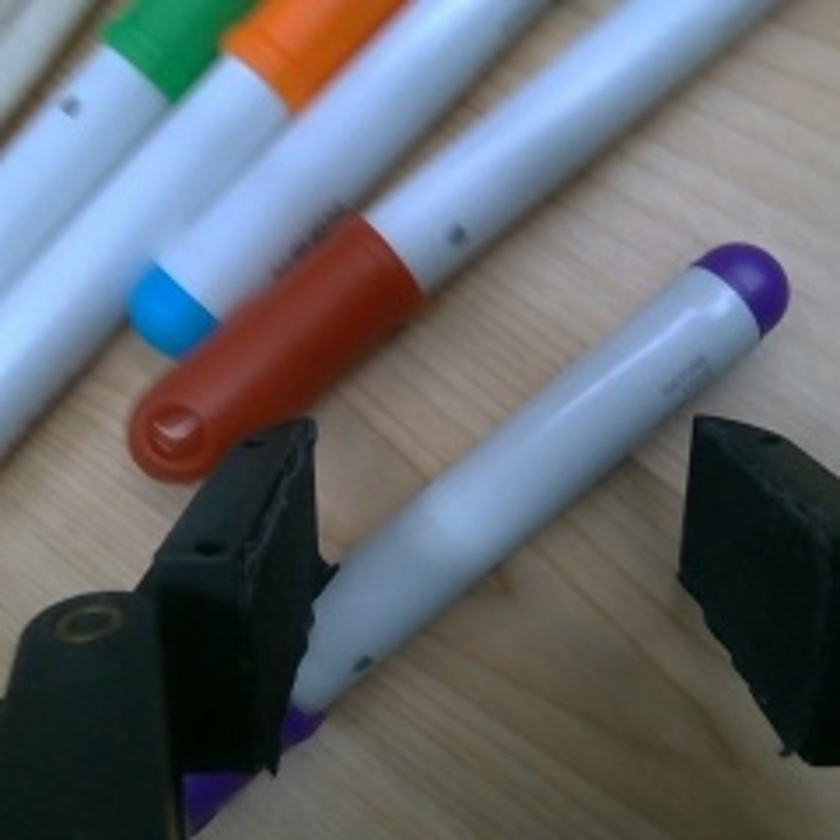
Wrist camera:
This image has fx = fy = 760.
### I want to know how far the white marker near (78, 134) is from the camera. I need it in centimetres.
Around 11.5 centimetres.

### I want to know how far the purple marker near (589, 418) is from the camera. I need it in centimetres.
Around 10.3 centimetres.

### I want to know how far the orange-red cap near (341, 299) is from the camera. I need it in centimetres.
Around 10.8 centimetres.

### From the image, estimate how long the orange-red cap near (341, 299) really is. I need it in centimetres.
It comes to about 4.7 centimetres.

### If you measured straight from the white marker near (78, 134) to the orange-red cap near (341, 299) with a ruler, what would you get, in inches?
Somewhere around 1.9 inches.

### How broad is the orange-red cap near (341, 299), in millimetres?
I'd estimate 16 millimetres.

